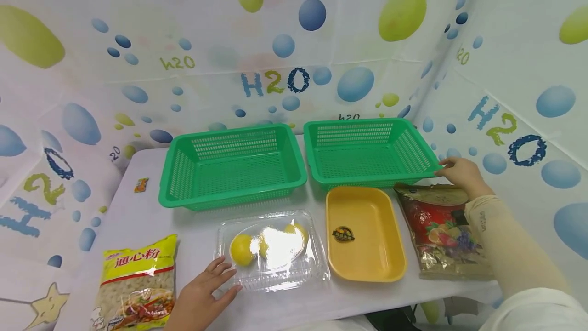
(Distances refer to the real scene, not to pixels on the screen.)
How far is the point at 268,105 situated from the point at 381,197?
0.469 meters

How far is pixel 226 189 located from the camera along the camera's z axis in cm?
62.8

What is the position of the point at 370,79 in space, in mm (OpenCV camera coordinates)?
(222, -300, 696)

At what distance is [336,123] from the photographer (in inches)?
27.27

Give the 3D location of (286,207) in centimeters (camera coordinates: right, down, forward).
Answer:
(-3.8, 13.1, 60.4)

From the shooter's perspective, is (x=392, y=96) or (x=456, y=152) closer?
(x=456, y=152)

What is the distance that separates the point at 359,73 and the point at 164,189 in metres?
0.642

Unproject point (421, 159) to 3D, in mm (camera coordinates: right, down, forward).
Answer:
(351, -18, 638)

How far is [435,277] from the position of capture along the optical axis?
0.472m

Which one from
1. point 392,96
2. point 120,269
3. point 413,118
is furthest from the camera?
point 413,118

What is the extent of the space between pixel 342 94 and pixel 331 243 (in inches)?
20.00

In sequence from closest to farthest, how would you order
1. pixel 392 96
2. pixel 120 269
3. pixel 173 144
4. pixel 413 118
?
pixel 120 269 → pixel 173 144 → pixel 392 96 → pixel 413 118

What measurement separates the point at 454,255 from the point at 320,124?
0.503 meters

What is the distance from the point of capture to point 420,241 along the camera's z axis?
52.5 cm

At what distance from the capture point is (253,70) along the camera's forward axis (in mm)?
609

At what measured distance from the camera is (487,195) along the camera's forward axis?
0.398m

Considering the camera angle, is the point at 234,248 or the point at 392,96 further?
the point at 392,96

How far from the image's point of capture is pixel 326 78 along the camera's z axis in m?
0.670

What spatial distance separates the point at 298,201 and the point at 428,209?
33.4 cm

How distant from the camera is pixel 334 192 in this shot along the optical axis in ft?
1.991

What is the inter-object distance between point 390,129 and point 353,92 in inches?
7.22

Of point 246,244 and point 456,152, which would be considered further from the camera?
point 456,152

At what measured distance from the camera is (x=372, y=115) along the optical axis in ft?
2.648
